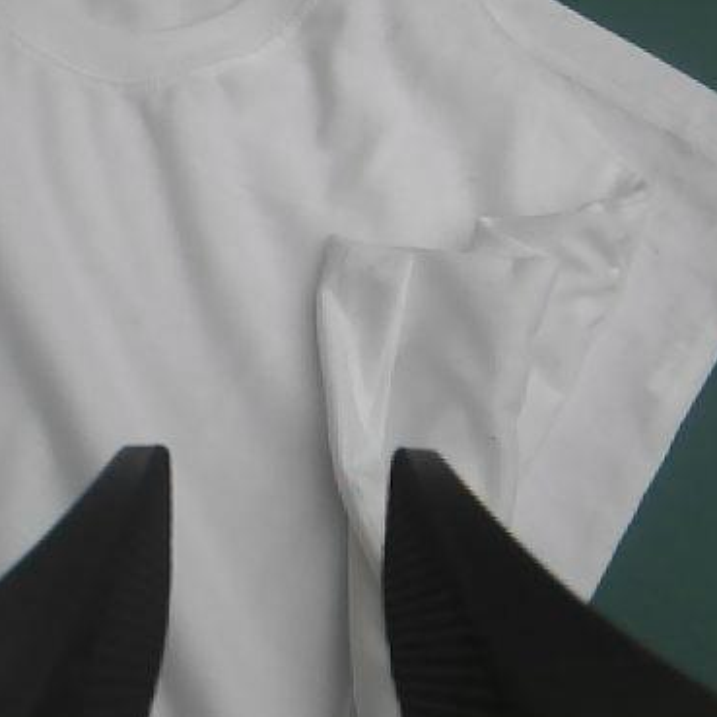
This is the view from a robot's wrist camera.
Prompt: the T-shirt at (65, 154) less than 6 inches from the end effector fingertips
Answer yes or no.
Response: No.

